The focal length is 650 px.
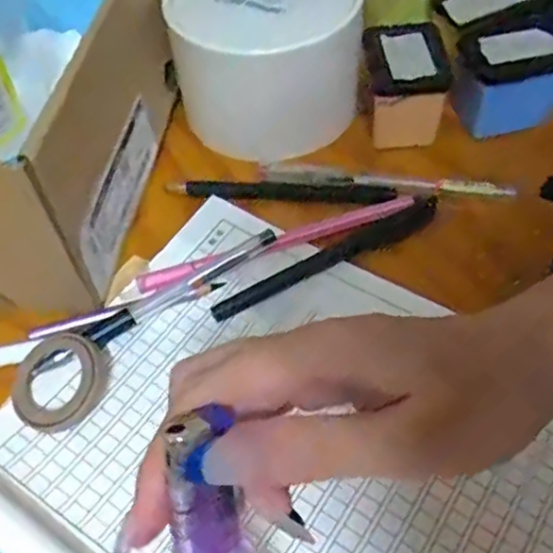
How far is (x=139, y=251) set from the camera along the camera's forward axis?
0.36 m

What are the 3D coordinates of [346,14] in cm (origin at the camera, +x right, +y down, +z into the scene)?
(3.8, -14.3, 36.0)

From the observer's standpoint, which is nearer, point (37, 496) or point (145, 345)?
point (37, 496)

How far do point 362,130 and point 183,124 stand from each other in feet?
0.38

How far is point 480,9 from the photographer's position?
1.359 feet

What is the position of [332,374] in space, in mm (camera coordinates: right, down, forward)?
(15, 26, 173)

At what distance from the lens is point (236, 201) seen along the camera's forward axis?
373 millimetres

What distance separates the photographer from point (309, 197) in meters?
0.37

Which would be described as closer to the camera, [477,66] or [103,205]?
[103,205]

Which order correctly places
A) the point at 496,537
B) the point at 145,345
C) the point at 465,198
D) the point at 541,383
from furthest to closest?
1. the point at 465,198
2. the point at 145,345
3. the point at 496,537
4. the point at 541,383

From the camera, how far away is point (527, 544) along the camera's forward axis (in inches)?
9.92

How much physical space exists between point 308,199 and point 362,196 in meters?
0.03

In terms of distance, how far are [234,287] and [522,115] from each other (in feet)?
0.65

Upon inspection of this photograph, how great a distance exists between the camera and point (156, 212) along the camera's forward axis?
37.3 cm

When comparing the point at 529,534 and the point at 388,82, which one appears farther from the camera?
the point at 388,82

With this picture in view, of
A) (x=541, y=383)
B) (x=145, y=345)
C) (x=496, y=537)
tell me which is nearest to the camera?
(x=541, y=383)

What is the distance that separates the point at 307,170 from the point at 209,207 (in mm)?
59

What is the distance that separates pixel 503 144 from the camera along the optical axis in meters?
0.39

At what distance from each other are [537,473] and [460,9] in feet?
0.96

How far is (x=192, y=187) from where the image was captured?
37.4 centimetres

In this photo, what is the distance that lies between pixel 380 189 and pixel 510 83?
0.10 meters

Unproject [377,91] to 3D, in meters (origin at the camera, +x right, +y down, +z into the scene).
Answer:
(0.057, -0.105, 0.371)

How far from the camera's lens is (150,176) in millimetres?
384
